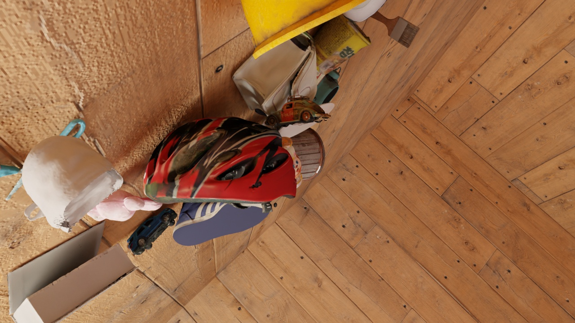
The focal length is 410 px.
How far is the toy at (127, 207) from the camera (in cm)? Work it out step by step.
Edge pixels: (87, 214), (161, 203)
True span ≈ 11.7 cm
Span in pixels = √((161 - 87)² + (214 - 203)²) = 75 px
Depth = focal length × true span / span in pixels = 410 × 11.7 / 75 = 64.0 cm
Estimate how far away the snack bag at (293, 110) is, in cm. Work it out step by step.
Edge pixels: (264, 123), (325, 112)
True span ≈ 14.4 cm
Span in pixels = √((325 - 264)² + (123 - 112)²) = 62 px
Depth = focal length × true span / span in pixels = 410 × 14.4 / 62 = 95.2 cm
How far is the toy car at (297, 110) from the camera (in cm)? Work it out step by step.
Edge pixels: (264, 122), (329, 111)
True span ≈ 10.7 cm
Span in pixels = √((329 - 264)² + (122 - 111)²) = 66 px
Depth = focal length × true span / span in pixels = 410 × 10.7 / 66 = 66.5 cm
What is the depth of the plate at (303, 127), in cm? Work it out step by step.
Edge pixels: (281, 136), (334, 104)
True span ≈ 12.0 cm
Span in pixels = √((334 - 281)² + (136 - 104)²) = 62 px
Depth = focal length × true span / span in pixels = 410 × 12.0 / 62 = 79.4 cm
